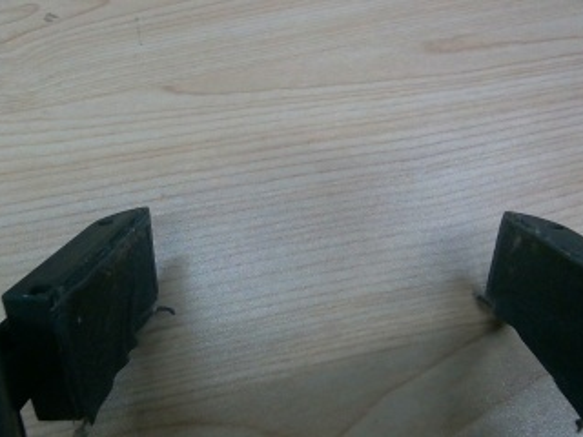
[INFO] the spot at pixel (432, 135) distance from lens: 13.0 cm
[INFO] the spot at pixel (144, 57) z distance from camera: 14.0 cm
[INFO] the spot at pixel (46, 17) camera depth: 14.7 cm
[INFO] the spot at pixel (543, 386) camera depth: 9.9 cm
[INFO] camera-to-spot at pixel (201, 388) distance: 9.6 cm
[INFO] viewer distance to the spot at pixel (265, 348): 10.1 cm
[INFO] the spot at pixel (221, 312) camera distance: 10.4 cm
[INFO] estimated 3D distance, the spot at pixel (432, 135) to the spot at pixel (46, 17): 14.8 cm
